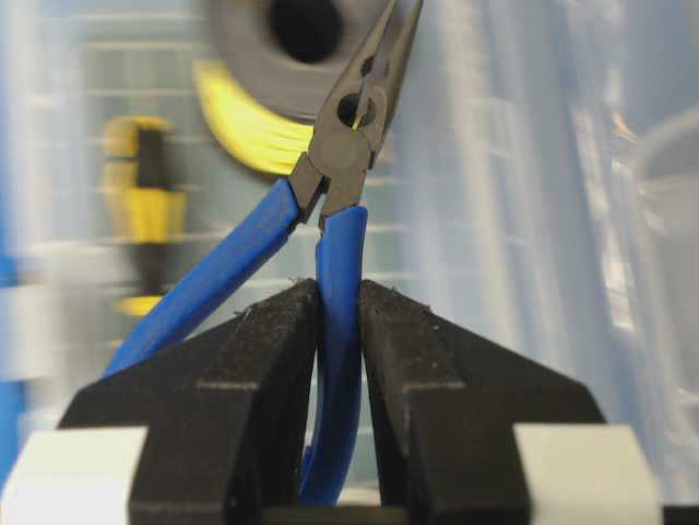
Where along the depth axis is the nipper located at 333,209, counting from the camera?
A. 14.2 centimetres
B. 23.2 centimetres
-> A.
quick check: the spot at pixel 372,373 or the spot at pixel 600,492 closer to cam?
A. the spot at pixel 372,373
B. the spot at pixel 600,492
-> B.
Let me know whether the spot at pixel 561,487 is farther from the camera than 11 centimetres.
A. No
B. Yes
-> A.
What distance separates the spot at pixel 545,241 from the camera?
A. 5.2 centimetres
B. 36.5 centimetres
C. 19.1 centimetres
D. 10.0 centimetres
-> B.
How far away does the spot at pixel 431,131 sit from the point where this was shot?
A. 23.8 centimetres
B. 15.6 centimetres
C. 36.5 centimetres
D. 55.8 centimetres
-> C.
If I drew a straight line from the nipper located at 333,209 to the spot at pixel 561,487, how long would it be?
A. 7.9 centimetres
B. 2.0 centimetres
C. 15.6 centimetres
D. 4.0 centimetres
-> A.
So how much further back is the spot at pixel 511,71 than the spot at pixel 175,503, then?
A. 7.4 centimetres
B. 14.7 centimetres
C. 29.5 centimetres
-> C.
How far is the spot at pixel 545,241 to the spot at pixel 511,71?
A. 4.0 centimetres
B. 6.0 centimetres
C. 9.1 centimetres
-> C.
